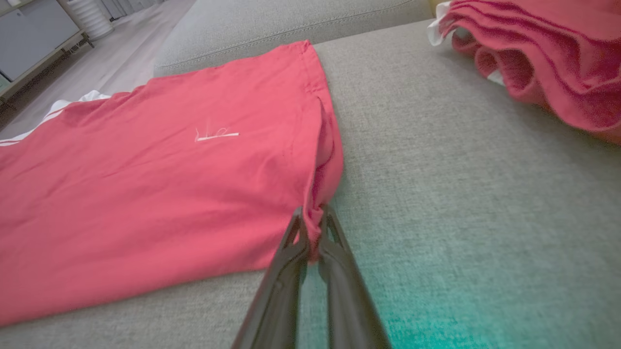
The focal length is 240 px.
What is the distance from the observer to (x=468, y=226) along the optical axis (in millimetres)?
97

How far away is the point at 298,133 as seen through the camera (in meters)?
0.125

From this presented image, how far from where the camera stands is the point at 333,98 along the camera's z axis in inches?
6.53

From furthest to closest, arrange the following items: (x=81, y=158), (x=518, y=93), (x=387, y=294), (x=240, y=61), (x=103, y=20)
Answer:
(x=103, y=20)
(x=240, y=61)
(x=81, y=158)
(x=518, y=93)
(x=387, y=294)

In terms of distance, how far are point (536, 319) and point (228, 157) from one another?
0.481ft

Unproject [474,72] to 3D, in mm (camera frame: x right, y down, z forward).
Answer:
(109, -81, 156)

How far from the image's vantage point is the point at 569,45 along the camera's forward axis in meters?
0.093

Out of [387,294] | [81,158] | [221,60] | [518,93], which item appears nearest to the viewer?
[387,294]

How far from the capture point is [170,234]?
0.382 ft

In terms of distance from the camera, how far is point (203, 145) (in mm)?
147

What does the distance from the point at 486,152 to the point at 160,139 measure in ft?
0.665

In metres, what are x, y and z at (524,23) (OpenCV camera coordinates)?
(0.104, -0.083, 0.110)

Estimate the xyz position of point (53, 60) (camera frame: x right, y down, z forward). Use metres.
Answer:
(-2.206, -1.143, 1.903)

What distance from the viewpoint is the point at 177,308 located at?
0.100m

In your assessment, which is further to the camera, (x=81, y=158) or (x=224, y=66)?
(x=224, y=66)

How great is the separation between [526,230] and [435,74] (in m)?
0.121

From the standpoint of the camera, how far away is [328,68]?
7.83 inches

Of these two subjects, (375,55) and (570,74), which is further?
(375,55)

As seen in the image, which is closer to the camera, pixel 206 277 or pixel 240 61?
pixel 206 277

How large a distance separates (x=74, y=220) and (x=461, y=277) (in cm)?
20.1

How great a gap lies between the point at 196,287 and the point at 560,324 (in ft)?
0.446

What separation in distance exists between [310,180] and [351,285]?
0.051 m

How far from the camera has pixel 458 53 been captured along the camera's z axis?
0.175m
